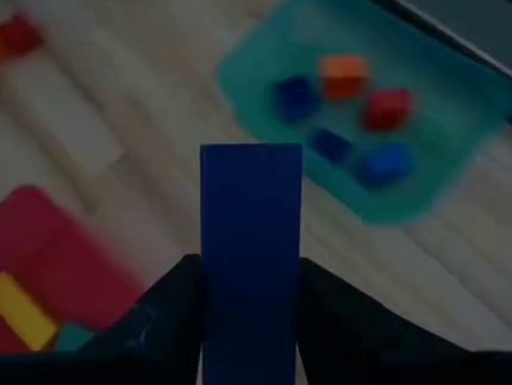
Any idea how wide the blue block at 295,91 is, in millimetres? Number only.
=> 38
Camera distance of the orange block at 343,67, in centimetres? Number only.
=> 31.9
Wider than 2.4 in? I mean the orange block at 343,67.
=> Nope.
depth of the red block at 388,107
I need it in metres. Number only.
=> 0.305
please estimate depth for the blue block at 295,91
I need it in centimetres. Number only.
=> 33.3
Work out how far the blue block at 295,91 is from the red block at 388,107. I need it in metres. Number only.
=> 0.076
